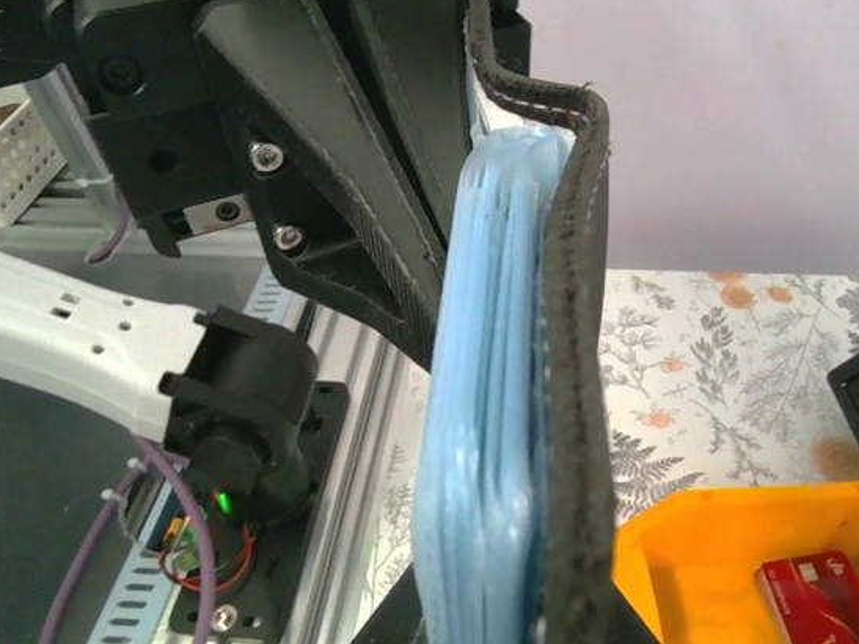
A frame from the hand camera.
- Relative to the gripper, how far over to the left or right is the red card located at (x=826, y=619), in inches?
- The sideways correction needed to align the end effector with the red card located at (x=826, y=619) is 7.2 inches to the right.
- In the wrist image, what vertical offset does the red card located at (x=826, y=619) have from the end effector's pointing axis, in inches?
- In the eye-in-hand camera, the up/down gap between the gripper's aim and the red card located at (x=826, y=619) is 9.3 inches down.
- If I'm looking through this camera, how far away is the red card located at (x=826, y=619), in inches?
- The red card located at (x=826, y=619) appears at a camera distance of 15.3 inches.
